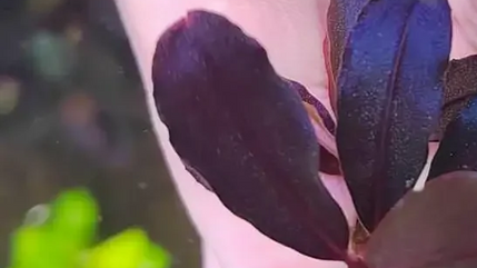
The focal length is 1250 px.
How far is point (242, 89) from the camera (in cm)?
18.7
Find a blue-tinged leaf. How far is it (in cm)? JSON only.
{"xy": [391, 92], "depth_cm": 19.4}
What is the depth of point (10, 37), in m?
0.248
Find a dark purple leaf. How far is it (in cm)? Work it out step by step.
Position in the image: (246, 134)
Opposite edges: (175, 25), (328, 258)
Size in pixels = sqrt((328 - 175)^2 + (258 - 25)^2) = 279 px
Real size ≈ 4.2 cm
Distance from the camera = focal length * real size / size in pixels = 1250 * 4.2 / 279 = 18.8 cm
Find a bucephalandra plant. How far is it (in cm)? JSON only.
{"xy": [394, 221], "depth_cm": 18.4}
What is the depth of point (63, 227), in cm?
24.0
